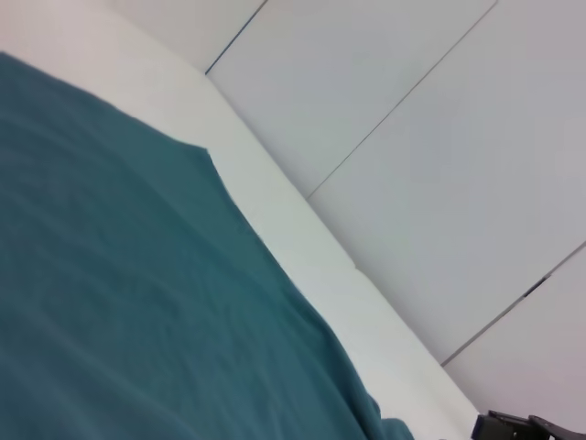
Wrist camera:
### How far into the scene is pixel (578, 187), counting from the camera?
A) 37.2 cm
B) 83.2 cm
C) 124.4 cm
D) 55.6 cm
B

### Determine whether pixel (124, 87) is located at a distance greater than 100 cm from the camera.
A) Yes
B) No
B

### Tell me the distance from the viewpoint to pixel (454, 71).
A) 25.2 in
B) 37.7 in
B

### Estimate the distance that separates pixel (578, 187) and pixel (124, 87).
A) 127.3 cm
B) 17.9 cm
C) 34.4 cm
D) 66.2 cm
D

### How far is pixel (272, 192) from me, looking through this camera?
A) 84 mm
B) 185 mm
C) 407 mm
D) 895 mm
D

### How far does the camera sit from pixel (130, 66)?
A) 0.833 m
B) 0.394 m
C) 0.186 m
A

